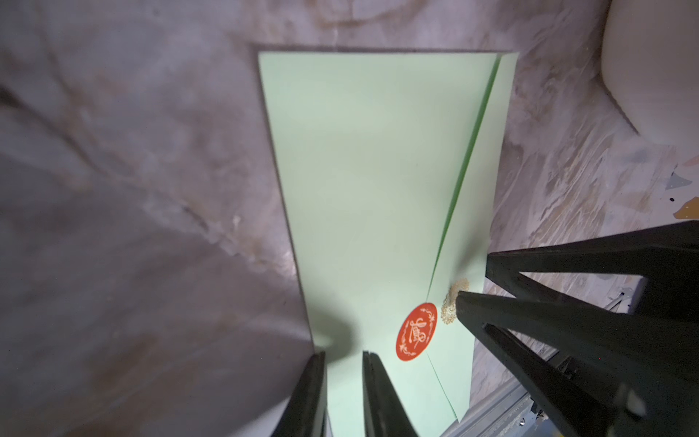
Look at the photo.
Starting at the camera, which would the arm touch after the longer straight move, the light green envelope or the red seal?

the red seal

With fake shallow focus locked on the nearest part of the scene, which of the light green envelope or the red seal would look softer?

the red seal

